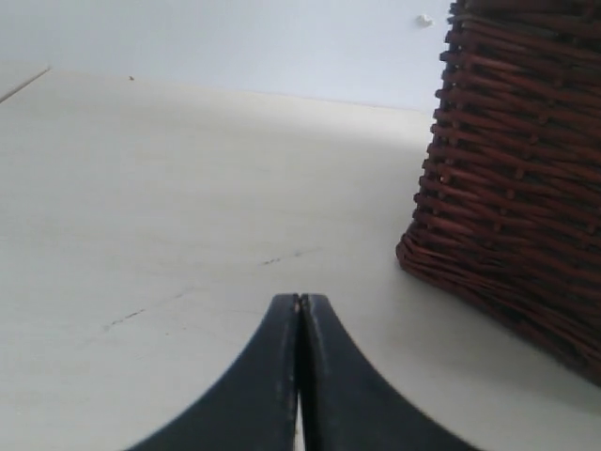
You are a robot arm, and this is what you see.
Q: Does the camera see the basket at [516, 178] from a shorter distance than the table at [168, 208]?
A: Yes.
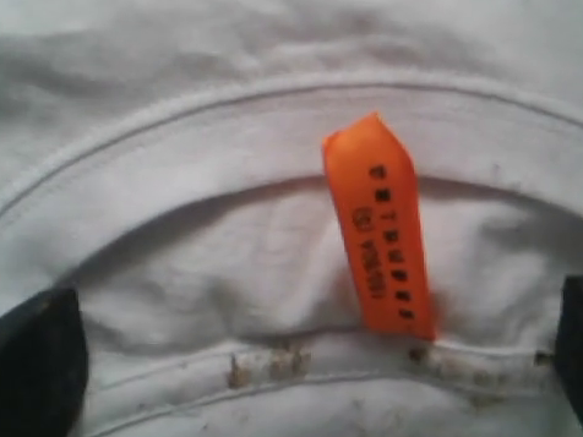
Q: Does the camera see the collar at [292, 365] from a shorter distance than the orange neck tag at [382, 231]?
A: No.
